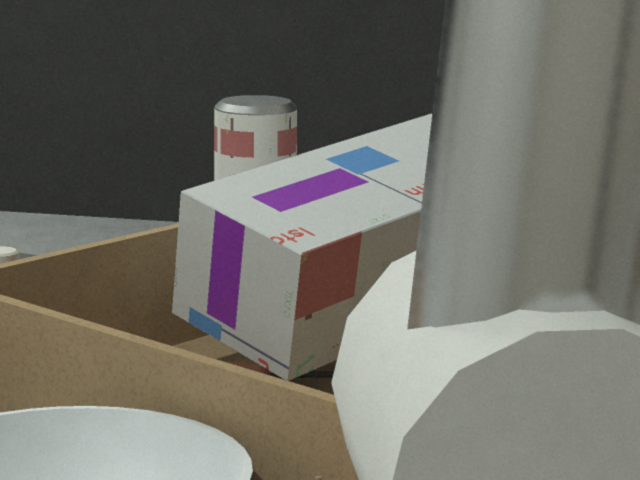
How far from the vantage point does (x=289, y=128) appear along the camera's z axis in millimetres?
1074

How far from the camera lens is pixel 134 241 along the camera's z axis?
3.192 feet

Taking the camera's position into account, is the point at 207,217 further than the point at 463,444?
Yes

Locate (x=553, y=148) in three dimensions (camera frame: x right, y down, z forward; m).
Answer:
(0.064, -0.025, 0.465)

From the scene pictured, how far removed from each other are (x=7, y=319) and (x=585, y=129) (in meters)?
0.45

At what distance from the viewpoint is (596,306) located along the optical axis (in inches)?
18.73

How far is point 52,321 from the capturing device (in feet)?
2.68

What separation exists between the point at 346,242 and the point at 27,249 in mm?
421

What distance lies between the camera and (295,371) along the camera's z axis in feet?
2.96

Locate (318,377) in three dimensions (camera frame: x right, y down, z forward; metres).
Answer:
(-0.001, 0.078, 0.957)

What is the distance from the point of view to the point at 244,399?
0.73 metres

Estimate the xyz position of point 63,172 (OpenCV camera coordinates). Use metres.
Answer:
(-0.228, -0.060, 1.505)

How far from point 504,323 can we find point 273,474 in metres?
0.28

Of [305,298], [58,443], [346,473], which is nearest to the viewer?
[346,473]

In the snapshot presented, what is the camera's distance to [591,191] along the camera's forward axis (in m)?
0.47

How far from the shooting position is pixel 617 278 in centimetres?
47.5

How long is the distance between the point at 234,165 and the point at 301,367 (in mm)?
208

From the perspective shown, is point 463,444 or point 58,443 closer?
point 463,444

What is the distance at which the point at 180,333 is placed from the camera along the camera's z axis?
1014mm

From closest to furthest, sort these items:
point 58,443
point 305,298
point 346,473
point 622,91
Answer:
point 622,91 → point 346,473 → point 58,443 → point 305,298

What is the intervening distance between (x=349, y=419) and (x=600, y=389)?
3.92 inches

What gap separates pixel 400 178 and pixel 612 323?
19.98 inches
